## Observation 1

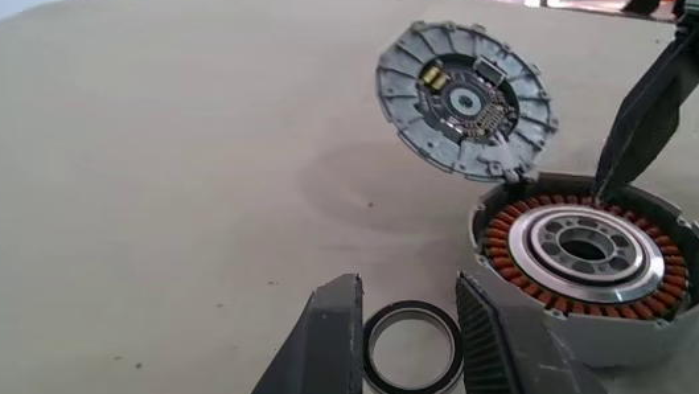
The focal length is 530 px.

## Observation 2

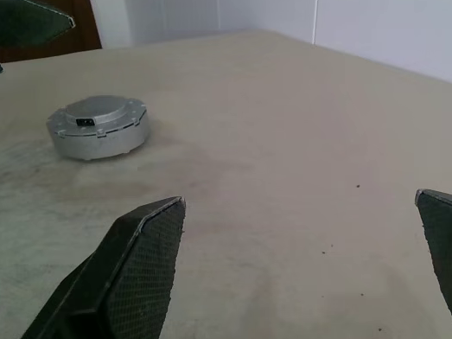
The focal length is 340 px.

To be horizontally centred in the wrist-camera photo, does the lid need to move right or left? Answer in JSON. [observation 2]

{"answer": "right"}

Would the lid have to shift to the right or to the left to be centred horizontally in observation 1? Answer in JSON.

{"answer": "left"}

